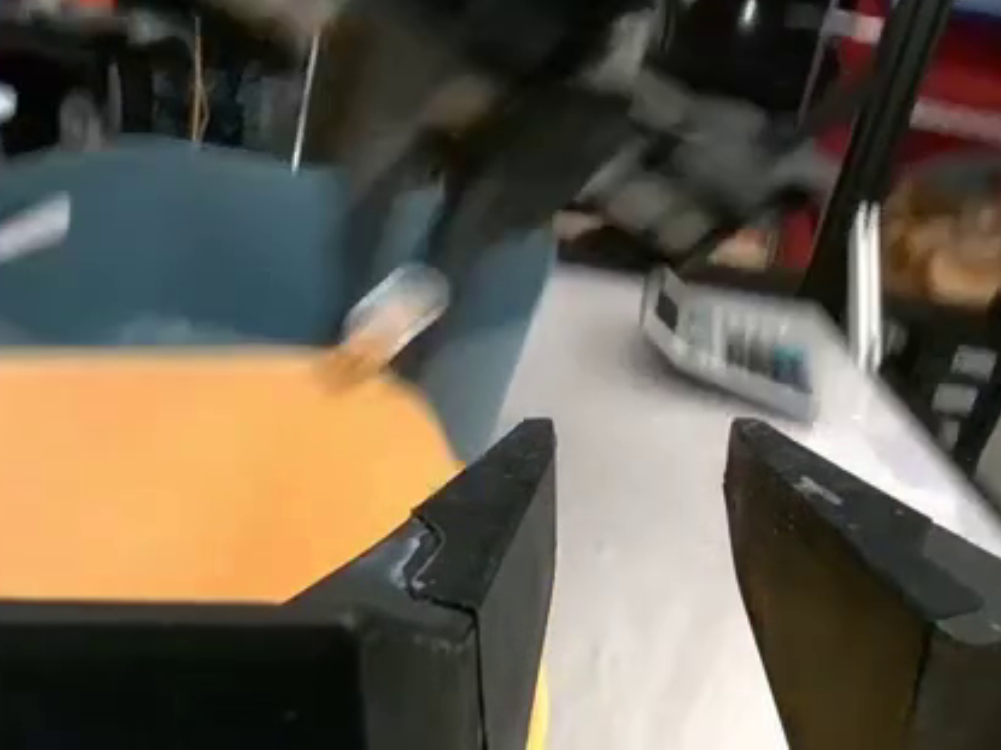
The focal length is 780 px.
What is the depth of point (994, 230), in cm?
139.8
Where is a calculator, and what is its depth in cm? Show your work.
Pixel: (722, 341)
Opposite edges: (641, 307), (808, 377)
Size in pixels = √((808 − 641)² + (377 − 307)²) = 181 px
Physical size ≈ 14.7 cm
Distance from the camera = focal length × physical size / size in pixels = 780 × 14.7 / 181 = 63.3 cm
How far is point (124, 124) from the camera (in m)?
2.217
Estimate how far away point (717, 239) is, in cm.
23.7
